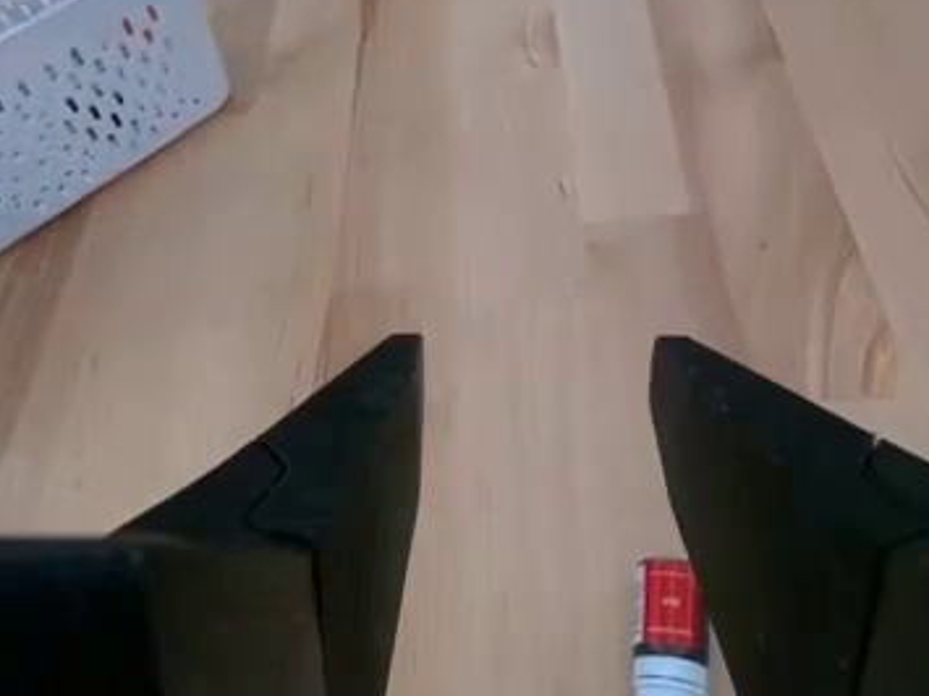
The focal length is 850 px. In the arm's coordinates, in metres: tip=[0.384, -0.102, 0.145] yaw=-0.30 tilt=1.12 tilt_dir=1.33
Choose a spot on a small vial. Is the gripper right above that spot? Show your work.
Small vial: at (666, 621)
Spot straight below the gripper: below the picture
Error right in the picture ≈ 0.023 m
Error up in the picture ≈ 0.013 m
Picture right, in the arm's axes = (cos(yaw), sin(yaw)) = (cos(-0.30), sin(-0.30)) = (0.955, -0.296)
Picture up, in the arm's axes = (-sin(yaw), cos(yaw)) = (0.296, 0.955)
Move = error right × picture right + error up × picture up = 0.023 × (0.955, -0.296) + 0.013 × (0.296, 0.955) = (0.026, 0.006) m
New position = tip + move = (0.384, -0.102) + (0.026, 0.006) = (0.410, -0.096) m
Length of the move = √(0.026² + 0.006²) = 0.027 m
Lined up (within 0.02 m)? 0.027 ≥ 0.02, so no
